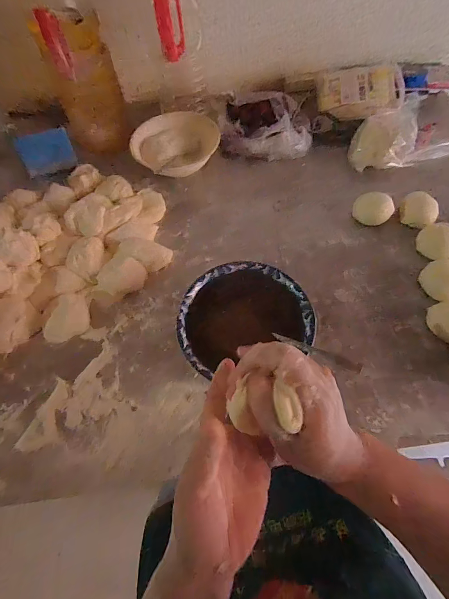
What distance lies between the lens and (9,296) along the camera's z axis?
0.443 meters

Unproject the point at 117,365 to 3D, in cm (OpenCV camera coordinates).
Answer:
(-14.9, 9.2, 41.7)

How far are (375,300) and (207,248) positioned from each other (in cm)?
27.6

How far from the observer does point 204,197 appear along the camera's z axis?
0.569 meters

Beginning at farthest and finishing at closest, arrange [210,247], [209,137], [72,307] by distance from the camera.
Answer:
[209,137]
[210,247]
[72,307]

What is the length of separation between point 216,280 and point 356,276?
22.5 centimetres

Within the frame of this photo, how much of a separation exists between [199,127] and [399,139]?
14.93 inches

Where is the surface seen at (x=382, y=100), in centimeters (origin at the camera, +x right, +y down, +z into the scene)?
(32.8, -41.4, 62.3)

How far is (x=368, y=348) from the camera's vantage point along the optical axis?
16.32 inches

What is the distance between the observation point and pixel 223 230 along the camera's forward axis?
52.2cm

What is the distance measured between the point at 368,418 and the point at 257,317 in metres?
0.186

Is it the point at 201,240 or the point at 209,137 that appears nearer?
the point at 201,240

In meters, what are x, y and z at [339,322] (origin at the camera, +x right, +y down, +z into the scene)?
(0.167, 0.034, 0.436)

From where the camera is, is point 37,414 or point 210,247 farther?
point 210,247

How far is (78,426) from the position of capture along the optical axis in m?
0.380

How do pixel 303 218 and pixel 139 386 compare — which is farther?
pixel 303 218

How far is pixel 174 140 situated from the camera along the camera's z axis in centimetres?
58.2

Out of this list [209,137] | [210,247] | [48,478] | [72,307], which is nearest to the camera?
[48,478]

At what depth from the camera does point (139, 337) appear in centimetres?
43.7

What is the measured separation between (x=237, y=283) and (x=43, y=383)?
303 millimetres

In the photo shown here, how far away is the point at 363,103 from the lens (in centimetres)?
60.5

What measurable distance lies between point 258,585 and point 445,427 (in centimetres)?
32.6

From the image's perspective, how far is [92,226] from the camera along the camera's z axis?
49.2cm
